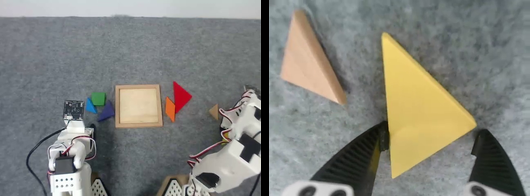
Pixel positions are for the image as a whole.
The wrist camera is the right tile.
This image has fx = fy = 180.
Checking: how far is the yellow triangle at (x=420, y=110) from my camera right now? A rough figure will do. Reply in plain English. Around 0.10 metres.
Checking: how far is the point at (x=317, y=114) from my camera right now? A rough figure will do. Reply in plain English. Around 0.11 metres.
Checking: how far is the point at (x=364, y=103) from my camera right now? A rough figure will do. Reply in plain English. Around 0.11 metres.
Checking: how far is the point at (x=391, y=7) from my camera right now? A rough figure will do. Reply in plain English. Around 0.08 metres.
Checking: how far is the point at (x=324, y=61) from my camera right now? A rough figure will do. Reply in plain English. Around 0.09 metres.
